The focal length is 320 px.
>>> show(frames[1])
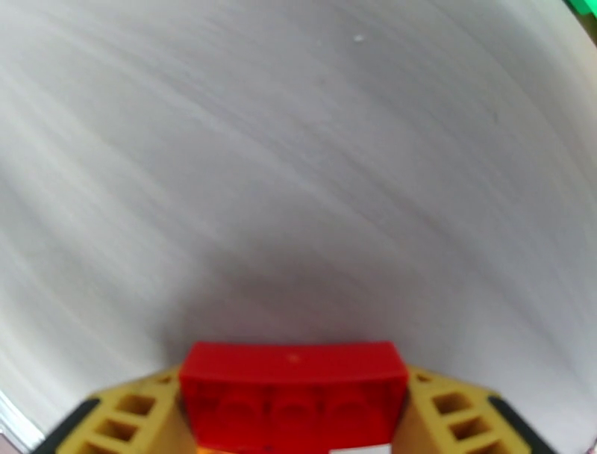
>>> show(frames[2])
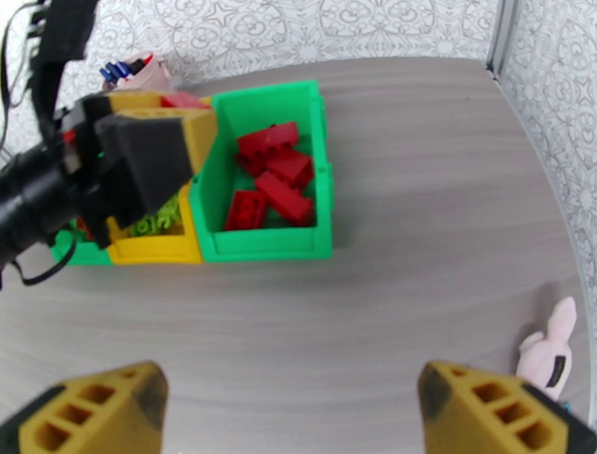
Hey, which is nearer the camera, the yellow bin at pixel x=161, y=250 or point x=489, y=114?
The yellow bin at pixel x=161, y=250
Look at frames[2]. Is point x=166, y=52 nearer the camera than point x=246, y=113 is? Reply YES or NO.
NO
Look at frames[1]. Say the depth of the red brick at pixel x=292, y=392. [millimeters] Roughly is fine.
73 millimetres
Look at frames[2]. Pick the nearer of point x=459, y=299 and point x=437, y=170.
Point x=459, y=299
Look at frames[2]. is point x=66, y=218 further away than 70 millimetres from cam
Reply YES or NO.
YES
